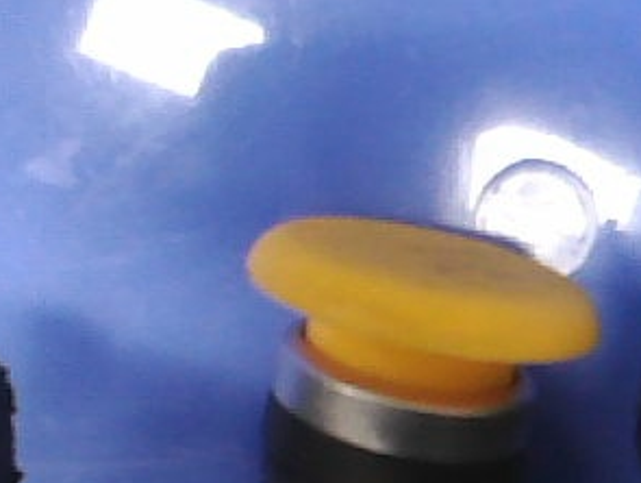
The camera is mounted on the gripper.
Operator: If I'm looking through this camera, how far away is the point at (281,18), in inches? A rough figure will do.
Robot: Around 5 inches.
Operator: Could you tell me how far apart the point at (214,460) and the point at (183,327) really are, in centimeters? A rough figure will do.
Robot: About 2 centimeters apart.
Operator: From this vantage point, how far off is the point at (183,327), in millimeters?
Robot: 143 millimeters.
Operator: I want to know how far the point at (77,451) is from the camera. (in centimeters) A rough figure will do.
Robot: It's roughly 15 centimeters from the lens.
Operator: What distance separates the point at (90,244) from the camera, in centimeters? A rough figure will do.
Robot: It's 14 centimeters away.
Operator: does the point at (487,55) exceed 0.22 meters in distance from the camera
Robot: No.
